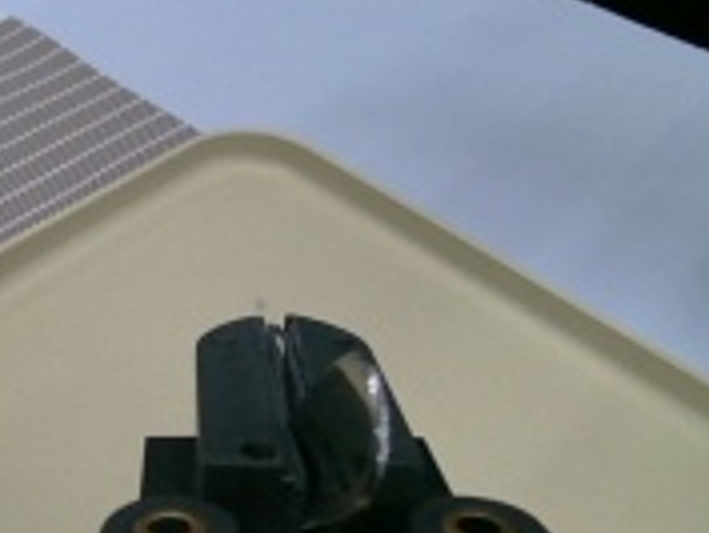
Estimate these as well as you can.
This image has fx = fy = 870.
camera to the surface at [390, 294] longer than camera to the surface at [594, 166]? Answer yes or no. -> No
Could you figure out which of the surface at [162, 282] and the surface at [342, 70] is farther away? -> That's the surface at [342, 70].
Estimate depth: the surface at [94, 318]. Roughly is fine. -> Depth: 0.27 m.
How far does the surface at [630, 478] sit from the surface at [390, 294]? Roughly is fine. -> Just about 0.10 m.
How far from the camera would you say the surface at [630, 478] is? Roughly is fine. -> Approximately 0.27 m.
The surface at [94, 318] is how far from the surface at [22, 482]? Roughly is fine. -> Close to 0.07 m.
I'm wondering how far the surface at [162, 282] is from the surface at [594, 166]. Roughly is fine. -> Approximately 0.21 m.
